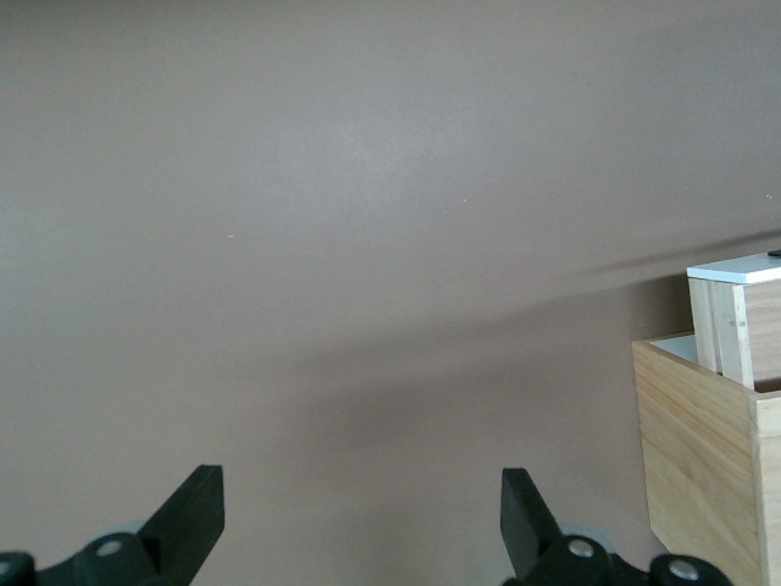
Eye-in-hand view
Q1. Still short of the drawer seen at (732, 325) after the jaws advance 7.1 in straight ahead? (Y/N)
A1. Y.

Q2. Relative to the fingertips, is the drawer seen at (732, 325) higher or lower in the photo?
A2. Higher.

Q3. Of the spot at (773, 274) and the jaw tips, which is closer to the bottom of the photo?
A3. The jaw tips.

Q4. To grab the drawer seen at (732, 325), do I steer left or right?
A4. right

